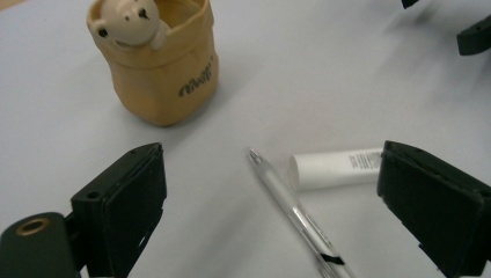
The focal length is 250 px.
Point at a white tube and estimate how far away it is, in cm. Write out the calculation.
Pixel: (322, 170)
Edge pixels: (334, 151), (337, 185)
Size in the image = sqrt((337 - 334)^2 + (185 - 151)^2) = 34 px
Physical size ≈ 2.2 cm
Distance = focal length * physical size / size in the image = 250 * 2.2 / 34 = 16.2 cm
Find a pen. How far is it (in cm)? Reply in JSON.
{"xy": [325, 257], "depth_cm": 15.6}
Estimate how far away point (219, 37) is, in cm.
26.5
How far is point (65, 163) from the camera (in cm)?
18.5
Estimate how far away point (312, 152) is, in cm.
19.5
